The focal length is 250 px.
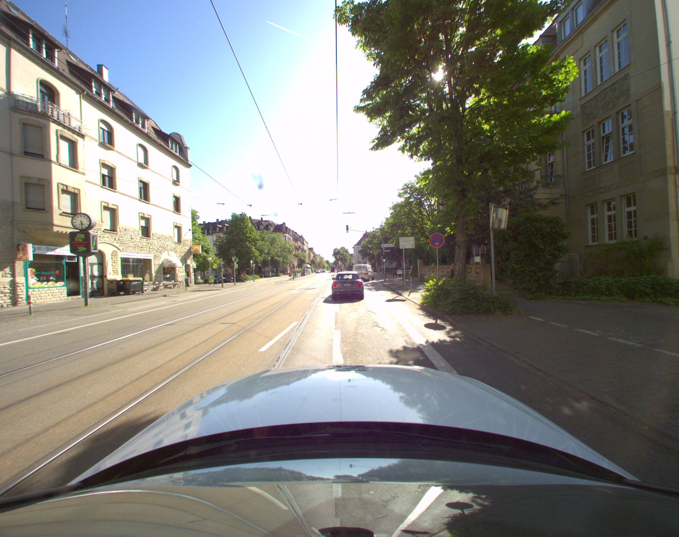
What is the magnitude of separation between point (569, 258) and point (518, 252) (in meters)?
8.63

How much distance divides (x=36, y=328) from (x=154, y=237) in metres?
19.6

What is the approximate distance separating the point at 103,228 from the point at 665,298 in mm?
31790

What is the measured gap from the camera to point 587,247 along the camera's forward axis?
1395cm

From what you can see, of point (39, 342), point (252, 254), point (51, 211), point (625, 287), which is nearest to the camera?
point (39, 342)

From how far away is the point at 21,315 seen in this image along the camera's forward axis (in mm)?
11074

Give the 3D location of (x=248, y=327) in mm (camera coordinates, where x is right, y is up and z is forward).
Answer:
(-2555, -1593, 6760)

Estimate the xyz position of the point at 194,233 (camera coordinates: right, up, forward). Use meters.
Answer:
(-22.28, 4.90, 37.78)

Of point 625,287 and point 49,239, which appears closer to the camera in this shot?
point 625,287

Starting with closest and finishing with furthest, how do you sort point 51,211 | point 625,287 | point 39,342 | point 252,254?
point 39,342 < point 625,287 < point 51,211 < point 252,254

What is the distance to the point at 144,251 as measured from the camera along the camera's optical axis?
24.1 m

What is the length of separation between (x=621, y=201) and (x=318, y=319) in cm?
1563

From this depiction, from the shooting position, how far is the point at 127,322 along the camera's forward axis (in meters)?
8.66

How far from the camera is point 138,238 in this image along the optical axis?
2352cm

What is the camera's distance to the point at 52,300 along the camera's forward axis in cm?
1609

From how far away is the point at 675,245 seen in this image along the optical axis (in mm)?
10475

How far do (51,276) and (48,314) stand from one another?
943 centimetres

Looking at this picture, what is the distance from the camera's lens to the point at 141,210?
2407cm

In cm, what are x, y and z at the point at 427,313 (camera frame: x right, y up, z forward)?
(280, -154, 859)

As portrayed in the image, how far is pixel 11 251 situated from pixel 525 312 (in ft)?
81.8

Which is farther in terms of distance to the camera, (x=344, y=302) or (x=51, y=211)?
(x=51, y=211)

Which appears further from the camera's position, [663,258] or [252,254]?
[252,254]

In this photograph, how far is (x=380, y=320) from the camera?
735 cm
